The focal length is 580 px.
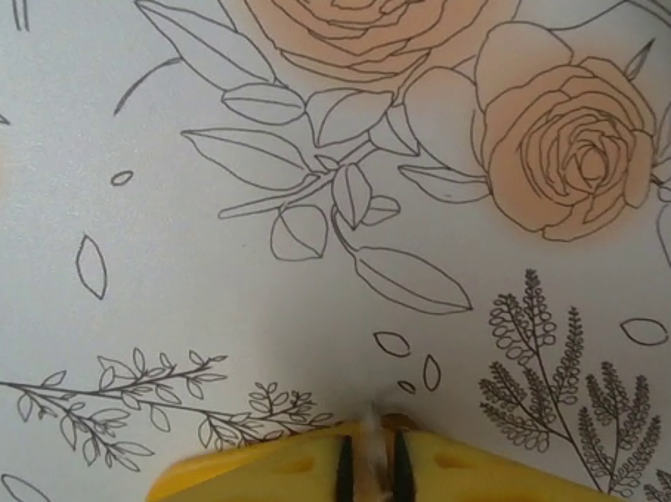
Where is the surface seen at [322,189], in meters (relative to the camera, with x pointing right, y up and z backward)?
(-0.002, 0.009, -0.084)

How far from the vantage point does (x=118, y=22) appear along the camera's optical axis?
0.249 feet

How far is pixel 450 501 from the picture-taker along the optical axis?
6.8 centimetres

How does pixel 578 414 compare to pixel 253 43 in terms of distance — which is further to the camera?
pixel 578 414

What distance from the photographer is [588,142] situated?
0.08 metres

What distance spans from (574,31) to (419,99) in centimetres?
2.3

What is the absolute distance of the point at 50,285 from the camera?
89 mm

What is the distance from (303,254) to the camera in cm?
8.8

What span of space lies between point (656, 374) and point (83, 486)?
0.332 ft

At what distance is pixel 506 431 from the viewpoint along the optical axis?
0.10 m

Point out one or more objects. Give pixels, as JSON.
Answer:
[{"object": "yellow key", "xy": [244, 461]}]

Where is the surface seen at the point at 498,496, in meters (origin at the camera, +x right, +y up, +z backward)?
(0.020, -0.030, -0.070)

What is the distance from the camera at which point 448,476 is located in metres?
0.07

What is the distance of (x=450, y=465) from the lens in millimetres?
79

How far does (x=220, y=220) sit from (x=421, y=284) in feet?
0.10

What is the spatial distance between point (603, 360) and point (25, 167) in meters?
0.10
